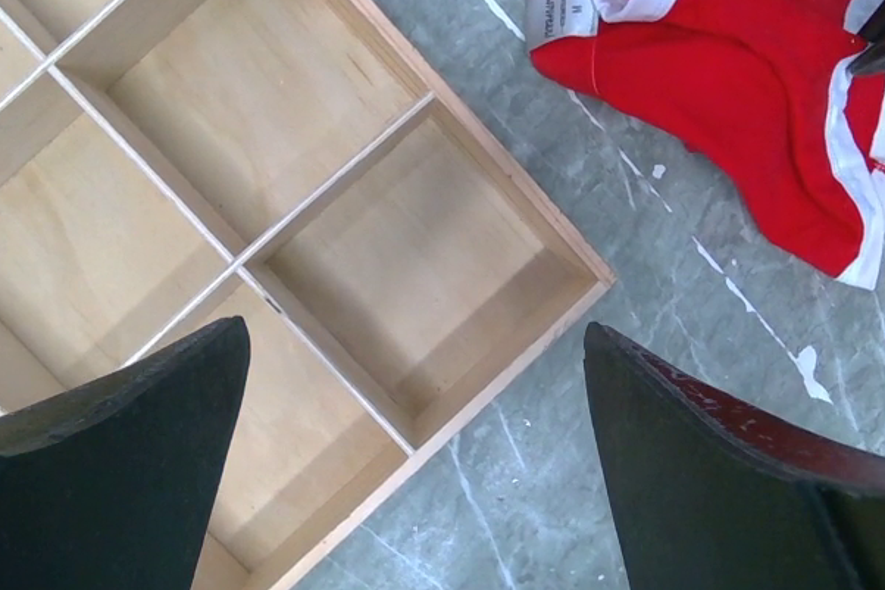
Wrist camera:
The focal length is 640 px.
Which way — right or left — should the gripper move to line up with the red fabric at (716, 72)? right
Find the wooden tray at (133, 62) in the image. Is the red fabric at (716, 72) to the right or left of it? right
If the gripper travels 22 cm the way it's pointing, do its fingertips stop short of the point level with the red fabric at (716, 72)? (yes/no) no
